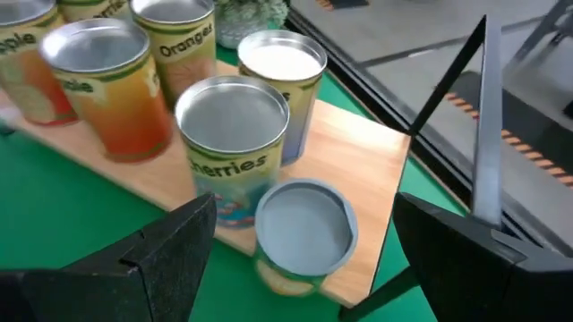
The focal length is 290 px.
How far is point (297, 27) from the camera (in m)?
0.512
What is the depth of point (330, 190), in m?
0.192
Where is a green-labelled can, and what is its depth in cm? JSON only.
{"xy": [305, 224], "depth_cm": 18.3}
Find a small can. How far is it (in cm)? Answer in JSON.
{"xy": [281, 56], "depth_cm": 21.4}
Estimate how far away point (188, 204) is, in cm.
9.5
